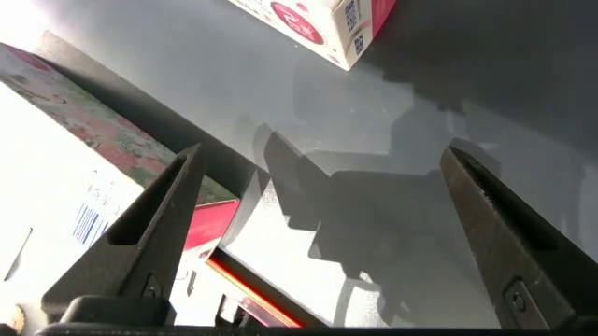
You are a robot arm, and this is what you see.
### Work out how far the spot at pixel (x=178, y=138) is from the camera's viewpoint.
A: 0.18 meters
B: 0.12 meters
A

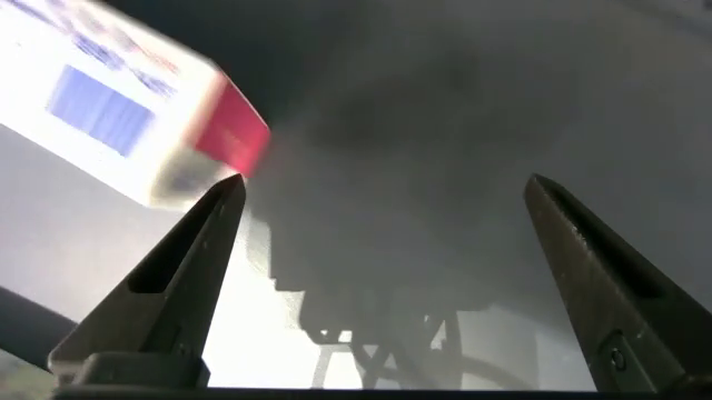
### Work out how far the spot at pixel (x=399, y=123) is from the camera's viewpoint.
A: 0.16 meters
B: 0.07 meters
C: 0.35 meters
A

